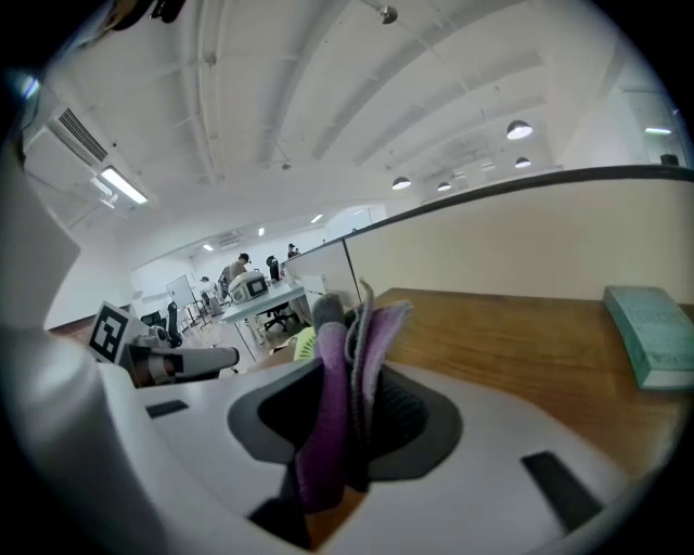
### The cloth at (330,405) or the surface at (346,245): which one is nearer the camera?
cloth at (330,405)

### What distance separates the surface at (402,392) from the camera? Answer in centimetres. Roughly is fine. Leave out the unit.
6

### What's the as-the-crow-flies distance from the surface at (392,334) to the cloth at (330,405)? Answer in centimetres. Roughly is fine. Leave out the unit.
6

